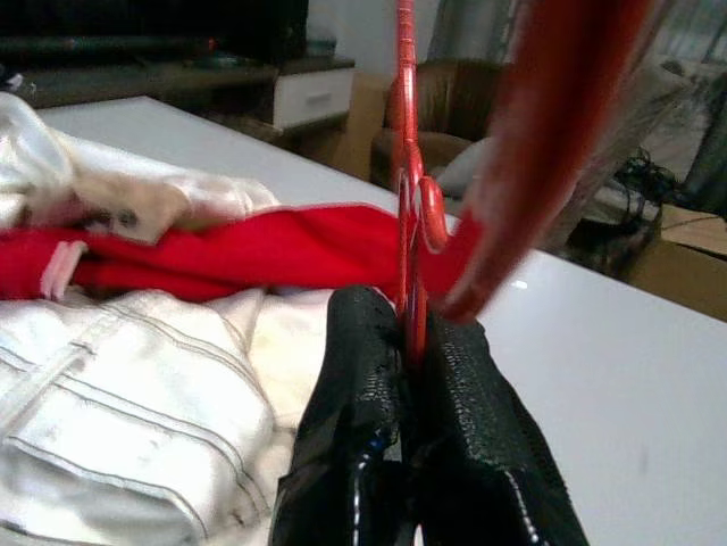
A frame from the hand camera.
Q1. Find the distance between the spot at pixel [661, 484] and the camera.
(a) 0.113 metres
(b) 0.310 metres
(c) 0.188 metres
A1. b

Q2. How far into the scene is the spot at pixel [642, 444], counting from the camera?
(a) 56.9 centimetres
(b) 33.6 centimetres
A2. b

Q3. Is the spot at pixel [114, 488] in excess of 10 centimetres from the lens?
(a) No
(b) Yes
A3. b

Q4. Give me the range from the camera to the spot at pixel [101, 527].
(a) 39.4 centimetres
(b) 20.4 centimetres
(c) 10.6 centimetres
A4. b

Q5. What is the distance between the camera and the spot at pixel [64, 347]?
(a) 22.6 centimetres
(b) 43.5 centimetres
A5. a

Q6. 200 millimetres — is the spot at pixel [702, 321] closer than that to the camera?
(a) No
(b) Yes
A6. a

